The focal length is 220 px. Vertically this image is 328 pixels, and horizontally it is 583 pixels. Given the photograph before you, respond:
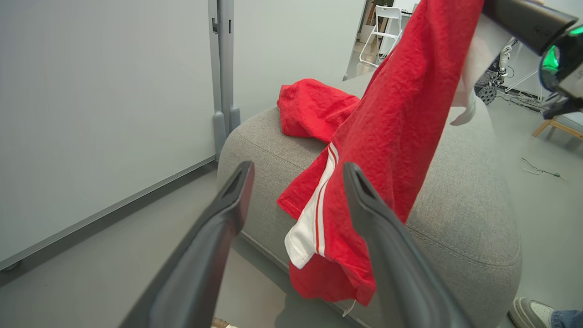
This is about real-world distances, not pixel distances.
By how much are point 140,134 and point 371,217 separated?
61.9 centimetres

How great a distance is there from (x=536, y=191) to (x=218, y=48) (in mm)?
1759

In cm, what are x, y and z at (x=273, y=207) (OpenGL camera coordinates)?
(-3.3, -9.2, -39.6)

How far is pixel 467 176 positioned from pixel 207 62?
0.657 meters

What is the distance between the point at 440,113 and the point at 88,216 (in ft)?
2.354

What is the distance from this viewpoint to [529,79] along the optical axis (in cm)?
260.4

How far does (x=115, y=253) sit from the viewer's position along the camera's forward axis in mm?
519

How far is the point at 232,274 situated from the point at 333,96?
0.464 meters

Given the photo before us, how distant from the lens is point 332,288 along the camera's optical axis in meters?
0.289

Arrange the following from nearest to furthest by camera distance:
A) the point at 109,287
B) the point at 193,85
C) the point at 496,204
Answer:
the point at 496,204
the point at 109,287
the point at 193,85

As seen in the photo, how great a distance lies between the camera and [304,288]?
1.001ft

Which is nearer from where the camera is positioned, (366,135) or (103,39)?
(366,135)

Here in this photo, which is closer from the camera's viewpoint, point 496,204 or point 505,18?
point 505,18

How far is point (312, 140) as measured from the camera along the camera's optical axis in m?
0.404

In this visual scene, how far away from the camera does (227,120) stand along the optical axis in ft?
2.496

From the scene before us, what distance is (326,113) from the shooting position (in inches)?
15.24

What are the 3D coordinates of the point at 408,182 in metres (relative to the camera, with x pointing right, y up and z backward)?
(0.107, -0.024, -0.203)

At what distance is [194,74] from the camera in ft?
1.951

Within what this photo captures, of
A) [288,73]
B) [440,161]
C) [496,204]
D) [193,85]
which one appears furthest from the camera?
[288,73]

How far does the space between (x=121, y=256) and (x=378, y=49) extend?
13.544ft

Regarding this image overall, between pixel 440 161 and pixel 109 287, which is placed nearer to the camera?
pixel 440 161

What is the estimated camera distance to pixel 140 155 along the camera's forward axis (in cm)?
56.1

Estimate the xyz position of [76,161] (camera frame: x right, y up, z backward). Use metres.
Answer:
(-0.455, -0.010, -0.446)
